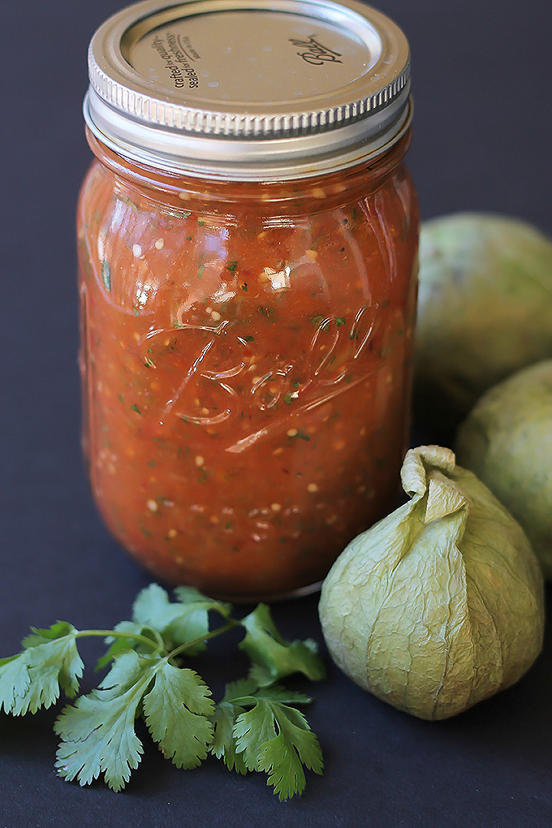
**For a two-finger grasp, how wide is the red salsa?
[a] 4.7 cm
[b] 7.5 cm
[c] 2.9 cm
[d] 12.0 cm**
b

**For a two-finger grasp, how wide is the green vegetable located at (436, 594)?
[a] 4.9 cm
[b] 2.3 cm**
a

